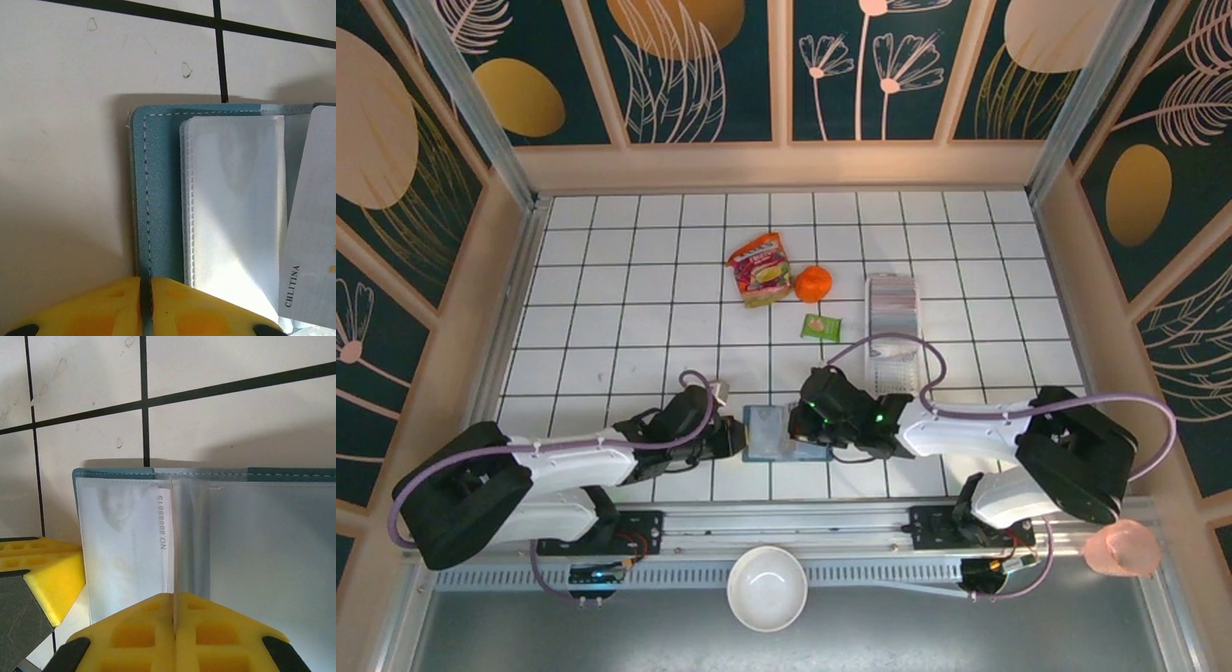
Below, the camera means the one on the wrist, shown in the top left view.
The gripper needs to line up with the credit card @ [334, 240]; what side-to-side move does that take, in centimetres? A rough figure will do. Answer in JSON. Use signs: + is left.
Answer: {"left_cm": -7}
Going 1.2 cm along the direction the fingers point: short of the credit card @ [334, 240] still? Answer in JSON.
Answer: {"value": true}
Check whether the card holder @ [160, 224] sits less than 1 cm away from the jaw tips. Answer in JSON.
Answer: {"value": false}
